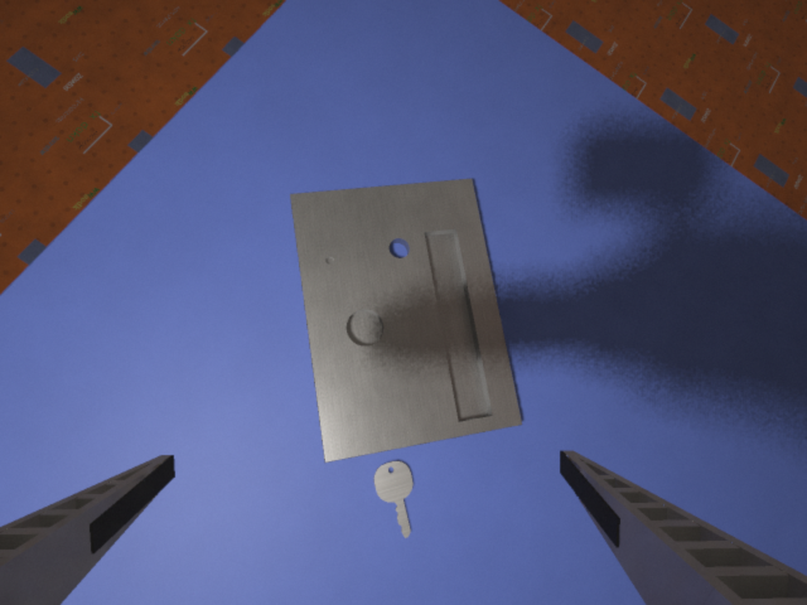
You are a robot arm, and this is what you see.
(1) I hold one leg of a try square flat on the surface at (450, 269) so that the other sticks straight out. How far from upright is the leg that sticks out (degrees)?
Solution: About 0°
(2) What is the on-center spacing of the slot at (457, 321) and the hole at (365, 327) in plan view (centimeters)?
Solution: About 6.7 centimeters
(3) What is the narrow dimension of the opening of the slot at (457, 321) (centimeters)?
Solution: About 2.5 centimeters
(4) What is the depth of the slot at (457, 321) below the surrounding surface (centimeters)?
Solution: About 1.0 centimeters
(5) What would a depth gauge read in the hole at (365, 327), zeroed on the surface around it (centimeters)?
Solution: About 1.0 centimeters
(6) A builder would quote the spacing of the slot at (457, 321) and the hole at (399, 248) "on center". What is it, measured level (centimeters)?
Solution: About 6.8 centimeters
